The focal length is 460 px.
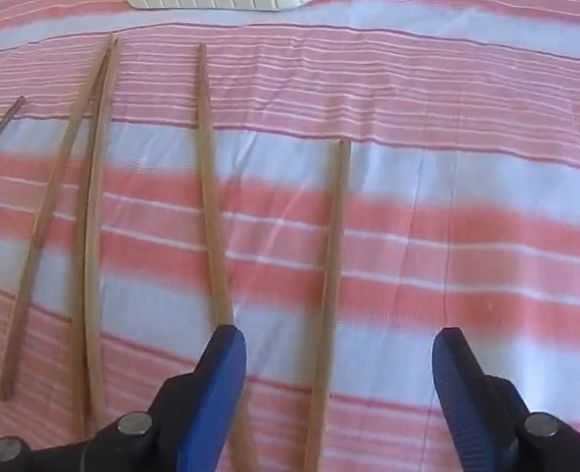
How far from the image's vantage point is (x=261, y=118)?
21.6cm

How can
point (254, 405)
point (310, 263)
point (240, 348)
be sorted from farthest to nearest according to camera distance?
point (310, 263) > point (254, 405) > point (240, 348)

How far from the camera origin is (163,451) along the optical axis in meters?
0.07

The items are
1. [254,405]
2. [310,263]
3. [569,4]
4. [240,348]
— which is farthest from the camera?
[569,4]

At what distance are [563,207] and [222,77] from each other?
18.3 cm

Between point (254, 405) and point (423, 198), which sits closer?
point (254, 405)

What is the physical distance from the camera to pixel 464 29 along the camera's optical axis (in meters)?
0.23

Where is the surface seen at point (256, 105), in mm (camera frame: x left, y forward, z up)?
(17, 221, 64)

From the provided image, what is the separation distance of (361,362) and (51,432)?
129 mm

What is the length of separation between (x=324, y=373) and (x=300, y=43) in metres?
0.18

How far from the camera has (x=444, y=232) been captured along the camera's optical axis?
0.561ft

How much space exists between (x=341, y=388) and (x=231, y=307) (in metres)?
0.05

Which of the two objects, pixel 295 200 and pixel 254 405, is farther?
pixel 295 200

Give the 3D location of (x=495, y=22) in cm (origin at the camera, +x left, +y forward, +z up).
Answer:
(-11.7, 22.5, 12.3)

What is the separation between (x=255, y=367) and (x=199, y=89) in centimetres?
14.7

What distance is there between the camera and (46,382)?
16.8 centimetres

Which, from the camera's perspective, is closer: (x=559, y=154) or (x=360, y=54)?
(x=559, y=154)

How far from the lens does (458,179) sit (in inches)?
7.12

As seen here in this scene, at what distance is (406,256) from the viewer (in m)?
0.17

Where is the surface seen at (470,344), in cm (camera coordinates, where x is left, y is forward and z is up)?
(-6.2, 14.8, -3.8)

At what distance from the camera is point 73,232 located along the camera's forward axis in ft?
0.67

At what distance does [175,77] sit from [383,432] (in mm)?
210

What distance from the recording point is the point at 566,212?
163 millimetres
